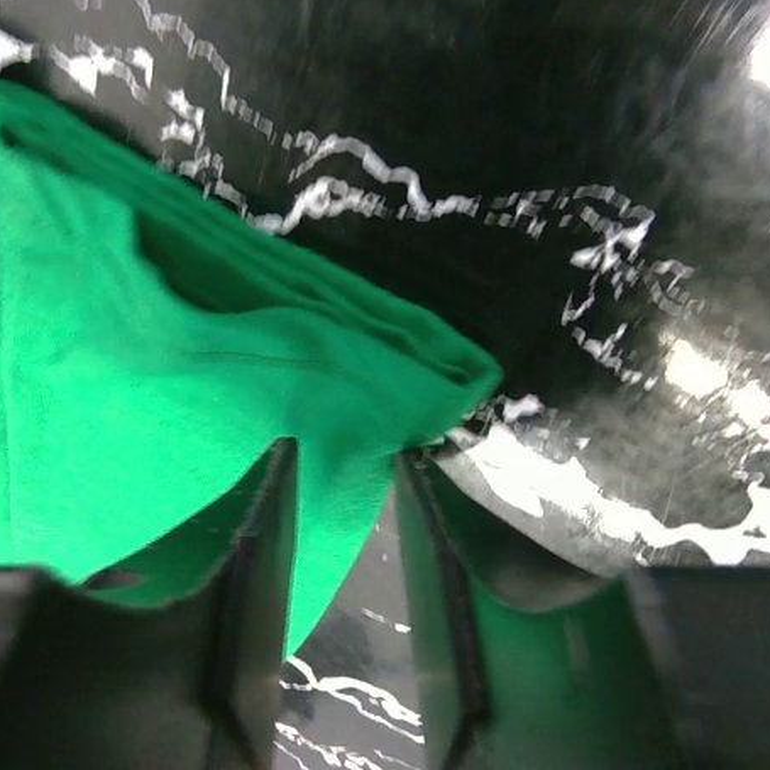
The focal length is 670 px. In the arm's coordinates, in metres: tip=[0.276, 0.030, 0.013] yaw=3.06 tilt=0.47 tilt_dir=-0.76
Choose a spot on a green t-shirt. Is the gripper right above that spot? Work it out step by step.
Green t-shirt: pixel (60, 347)
Going straight down, the gripper lands at: (348, 452)
Error right in the picture ≈ -0.075 m
Error up in the picture ≈ 0.014 m
Picture right, in the arm's axes = (cos(yaw), sin(yaw)) = (cos(3.06), sin(3.06)) = (-0.997, 0.082)
Picture up, in the arm's axes = (-sin(yaw), cos(yaw)) = (-0.082, -0.997)
Move = error right × picture right + error up × picture up = -0.075 × (-0.997, 0.082) + 0.014 × (-0.082, -0.997) = (0.074, -0.020) m
New position = tip + move = (0.276, 0.030) + (0.074, -0.020) = (0.350, 0.010) m
Distance to move = √(0.074² + (-0.020)²) = 0.077 m
Lined up (within 0.02 m)? 0.077 ≥ 0.02, so no
